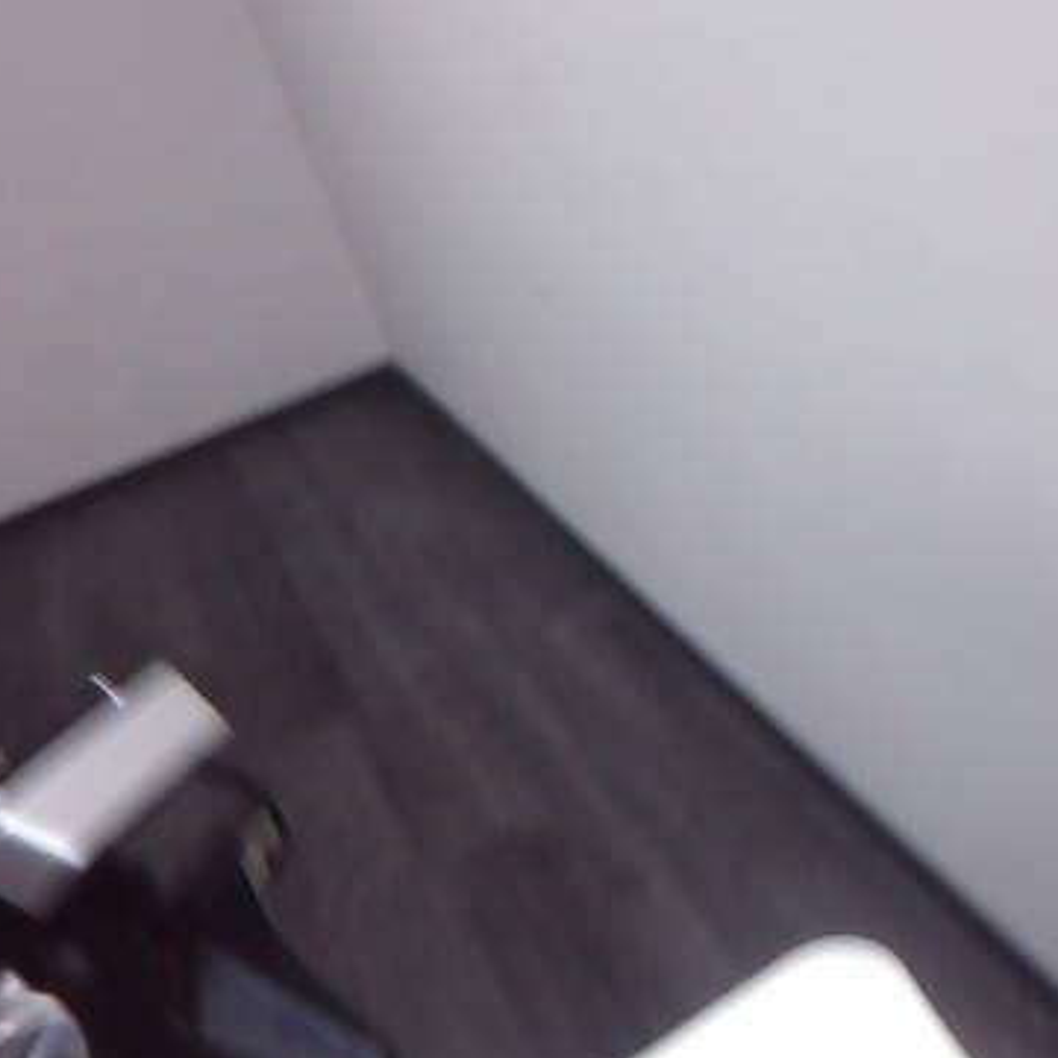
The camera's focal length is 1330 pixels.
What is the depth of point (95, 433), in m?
3.238
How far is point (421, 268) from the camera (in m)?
2.722
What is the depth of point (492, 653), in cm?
252.6
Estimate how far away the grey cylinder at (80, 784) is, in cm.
31.6
